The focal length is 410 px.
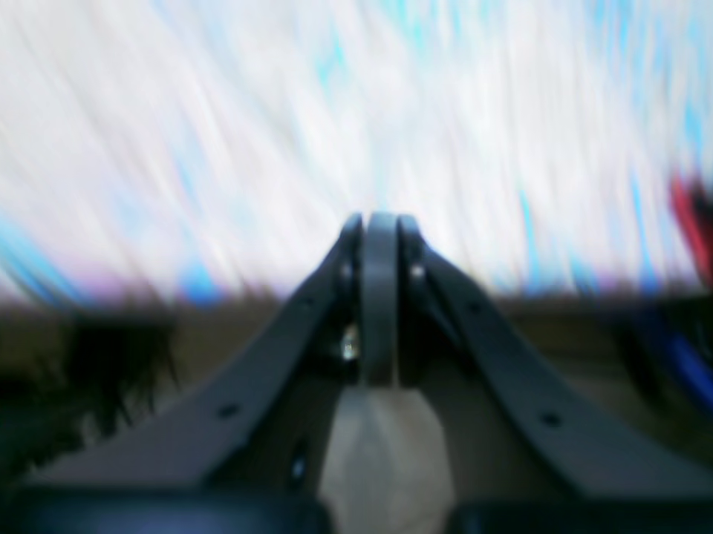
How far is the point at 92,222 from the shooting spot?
0.519 feet

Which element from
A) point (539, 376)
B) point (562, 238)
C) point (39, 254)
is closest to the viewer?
point (539, 376)

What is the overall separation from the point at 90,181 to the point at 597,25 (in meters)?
0.30

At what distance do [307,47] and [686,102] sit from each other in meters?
0.27

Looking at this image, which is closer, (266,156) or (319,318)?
(319,318)

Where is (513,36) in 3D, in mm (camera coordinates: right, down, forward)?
(91, -133, 229)

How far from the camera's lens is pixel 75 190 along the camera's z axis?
0.519ft

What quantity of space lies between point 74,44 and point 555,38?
24.7 cm

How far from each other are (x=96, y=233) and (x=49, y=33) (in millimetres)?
80

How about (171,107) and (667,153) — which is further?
(667,153)

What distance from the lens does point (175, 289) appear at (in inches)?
6.47

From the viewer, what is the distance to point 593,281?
22.1 centimetres

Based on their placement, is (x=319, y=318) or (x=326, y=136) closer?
(x=319, y=318)

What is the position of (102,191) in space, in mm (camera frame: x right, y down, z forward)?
(-94, -28, 159)

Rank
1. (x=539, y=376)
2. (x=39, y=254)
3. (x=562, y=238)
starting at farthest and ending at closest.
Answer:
(x=562, y=238), (x=39, y=254), (x=539, y=376)

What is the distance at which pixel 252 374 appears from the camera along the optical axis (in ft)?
0.22

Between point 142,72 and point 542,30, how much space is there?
0.716 feet

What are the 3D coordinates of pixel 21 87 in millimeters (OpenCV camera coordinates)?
(-124, -67, 160)

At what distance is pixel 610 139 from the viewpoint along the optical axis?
24.2 centimetres

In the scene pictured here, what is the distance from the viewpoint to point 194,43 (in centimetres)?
17.8

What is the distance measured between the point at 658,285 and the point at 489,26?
18.4 centimetres

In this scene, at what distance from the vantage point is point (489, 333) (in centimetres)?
7.5

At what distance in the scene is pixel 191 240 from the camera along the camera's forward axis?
165mm
